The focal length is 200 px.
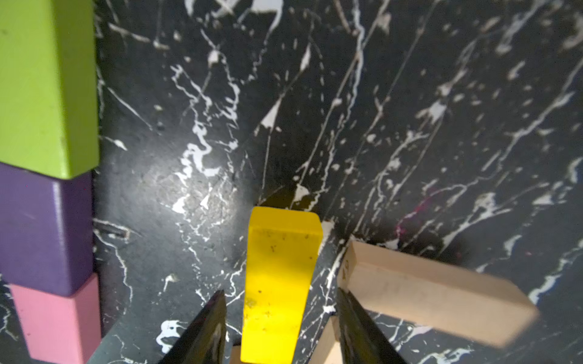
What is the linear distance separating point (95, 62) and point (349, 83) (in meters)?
0.088

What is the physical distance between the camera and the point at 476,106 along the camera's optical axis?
0.074 m

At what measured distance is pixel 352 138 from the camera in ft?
0.261

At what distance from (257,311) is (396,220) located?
0.242ft

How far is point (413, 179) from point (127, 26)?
116mm

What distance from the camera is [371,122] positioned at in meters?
0.077

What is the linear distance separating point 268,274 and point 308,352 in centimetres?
9.1

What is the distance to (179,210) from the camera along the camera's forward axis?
0.305 ft

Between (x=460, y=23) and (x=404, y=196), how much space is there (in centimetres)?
5.8

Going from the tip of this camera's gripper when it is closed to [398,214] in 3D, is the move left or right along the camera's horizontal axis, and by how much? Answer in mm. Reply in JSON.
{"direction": "right", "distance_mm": 52}

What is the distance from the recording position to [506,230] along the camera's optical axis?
0.313 ft

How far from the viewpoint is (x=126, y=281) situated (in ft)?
0.367

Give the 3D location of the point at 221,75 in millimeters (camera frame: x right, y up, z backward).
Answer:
(-21, 35, -71)

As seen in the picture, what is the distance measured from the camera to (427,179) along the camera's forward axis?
86mm

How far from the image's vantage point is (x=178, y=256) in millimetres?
104

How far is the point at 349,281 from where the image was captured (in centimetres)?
8.8

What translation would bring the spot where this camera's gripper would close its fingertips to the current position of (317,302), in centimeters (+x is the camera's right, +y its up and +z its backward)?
(1.9, -1.2, -2.1)

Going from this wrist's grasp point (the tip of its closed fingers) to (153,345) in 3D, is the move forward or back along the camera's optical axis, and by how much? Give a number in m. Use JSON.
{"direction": "forward", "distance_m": 0.040}

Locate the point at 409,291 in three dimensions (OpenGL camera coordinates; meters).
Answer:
(0.054, -0.042, -0.086)

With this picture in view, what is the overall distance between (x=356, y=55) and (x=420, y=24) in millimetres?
21

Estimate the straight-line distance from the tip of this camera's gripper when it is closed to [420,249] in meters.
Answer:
0.071

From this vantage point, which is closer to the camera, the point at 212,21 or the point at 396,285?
the point at 212,21

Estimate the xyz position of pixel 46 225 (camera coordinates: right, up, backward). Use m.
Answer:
(-0.092, -0.015, -0.080)
